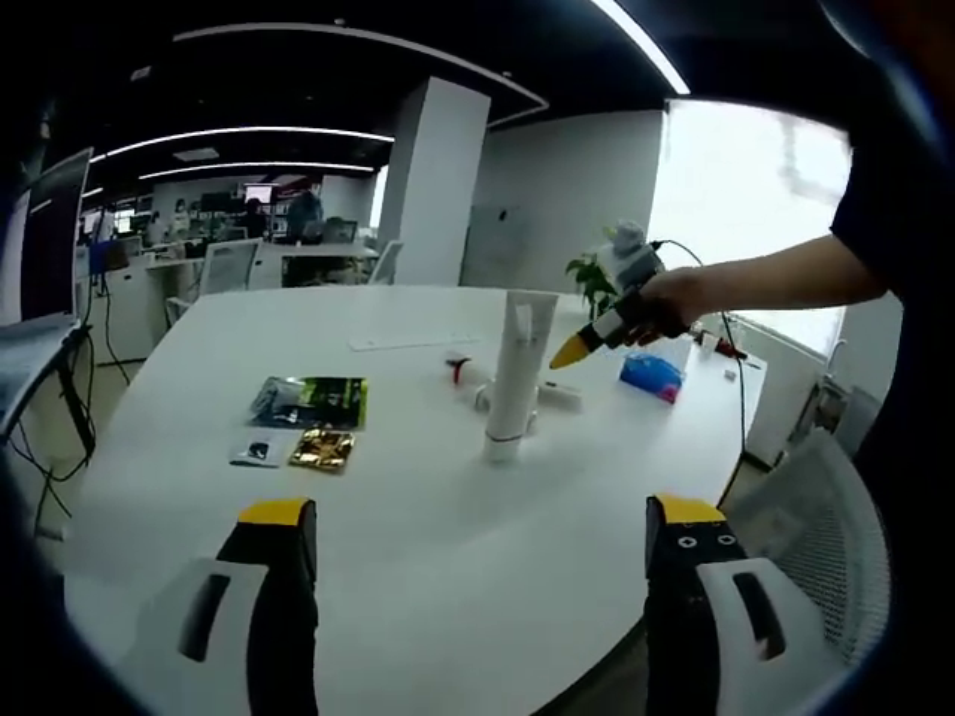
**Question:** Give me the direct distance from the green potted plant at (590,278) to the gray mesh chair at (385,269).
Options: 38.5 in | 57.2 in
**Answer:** 57.2 in

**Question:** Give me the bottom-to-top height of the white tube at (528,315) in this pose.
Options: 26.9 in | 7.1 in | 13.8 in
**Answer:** 7.1 in

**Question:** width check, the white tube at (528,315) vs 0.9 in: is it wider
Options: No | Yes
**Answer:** Yes

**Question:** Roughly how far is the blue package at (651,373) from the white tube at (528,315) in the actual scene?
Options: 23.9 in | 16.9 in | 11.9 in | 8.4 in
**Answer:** 16.9 in

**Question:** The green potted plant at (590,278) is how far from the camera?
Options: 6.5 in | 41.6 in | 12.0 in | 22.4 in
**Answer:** 41.6 in

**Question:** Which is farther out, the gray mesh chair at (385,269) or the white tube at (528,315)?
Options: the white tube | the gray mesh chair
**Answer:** the gray mesh chair

